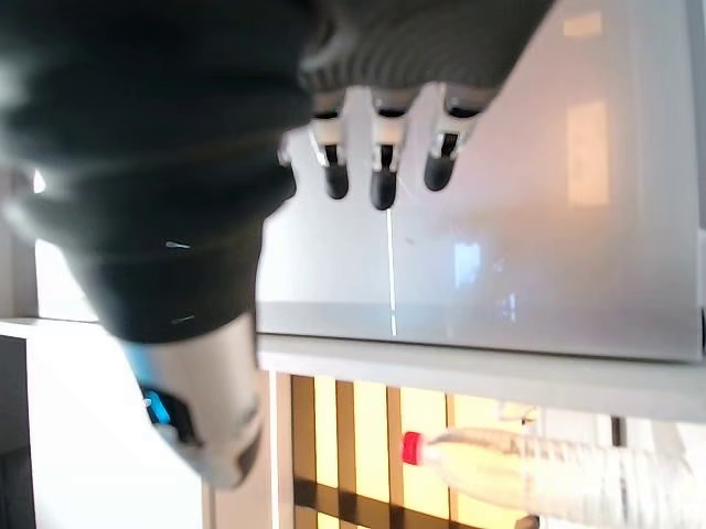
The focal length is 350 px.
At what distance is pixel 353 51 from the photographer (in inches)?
2.65

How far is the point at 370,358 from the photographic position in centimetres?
29.4

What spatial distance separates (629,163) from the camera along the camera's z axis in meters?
0.26

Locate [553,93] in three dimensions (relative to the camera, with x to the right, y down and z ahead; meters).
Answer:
(0.179, -0.156, 0.288)

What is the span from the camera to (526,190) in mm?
292

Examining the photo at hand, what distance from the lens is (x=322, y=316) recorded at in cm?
36.9

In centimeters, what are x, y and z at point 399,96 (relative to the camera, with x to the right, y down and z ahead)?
(2.4, -7.1, 13.3)

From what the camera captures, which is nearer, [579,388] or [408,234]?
[579,388]

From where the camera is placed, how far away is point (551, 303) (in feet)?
0.92

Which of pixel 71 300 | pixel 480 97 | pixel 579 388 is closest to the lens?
pixel 480 97

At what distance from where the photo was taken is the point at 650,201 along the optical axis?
0.25m

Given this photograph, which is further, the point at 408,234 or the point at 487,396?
the point at 408,234

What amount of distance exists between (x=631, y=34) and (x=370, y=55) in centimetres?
33.0

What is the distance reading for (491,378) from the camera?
24.2cm

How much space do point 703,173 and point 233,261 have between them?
33.7 cm

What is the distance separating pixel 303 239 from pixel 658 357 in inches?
12.48

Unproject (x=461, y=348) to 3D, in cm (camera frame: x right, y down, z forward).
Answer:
(11.1, 6.0, 30.8)

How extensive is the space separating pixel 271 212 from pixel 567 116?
316 mm

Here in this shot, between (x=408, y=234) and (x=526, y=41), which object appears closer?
(x=526, y=41)

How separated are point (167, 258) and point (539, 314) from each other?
29.5 cm

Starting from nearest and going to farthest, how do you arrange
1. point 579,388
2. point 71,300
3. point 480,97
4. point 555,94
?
point 480,97, point 579,388, point 555,94, point 71,300

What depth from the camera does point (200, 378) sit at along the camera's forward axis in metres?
0.08

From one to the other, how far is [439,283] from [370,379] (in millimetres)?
110
